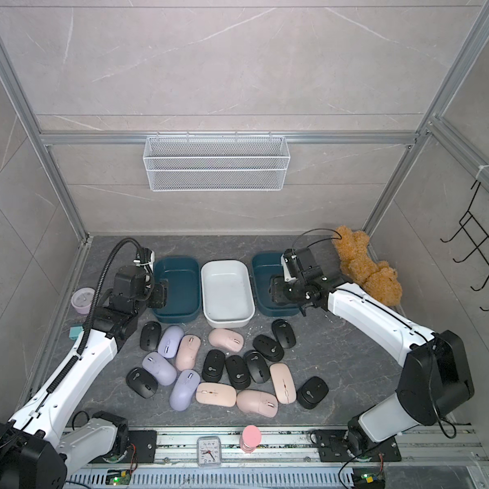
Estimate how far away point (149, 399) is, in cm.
82.4
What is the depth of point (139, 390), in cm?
84.1
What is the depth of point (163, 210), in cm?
118.2
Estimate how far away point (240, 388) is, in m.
0.837
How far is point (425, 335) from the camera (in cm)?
47.3
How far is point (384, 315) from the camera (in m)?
0.521
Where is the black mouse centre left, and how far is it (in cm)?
(214, 361), 87.1 cm
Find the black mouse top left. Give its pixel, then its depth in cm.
(150, 335), 92.2 cm
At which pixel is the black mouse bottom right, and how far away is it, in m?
(311, 390), 0.817 m
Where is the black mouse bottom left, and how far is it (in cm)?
(145, 385), 82.7 cm
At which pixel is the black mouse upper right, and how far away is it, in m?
(267, 349), 0.899 m
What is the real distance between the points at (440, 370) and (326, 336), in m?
0.470
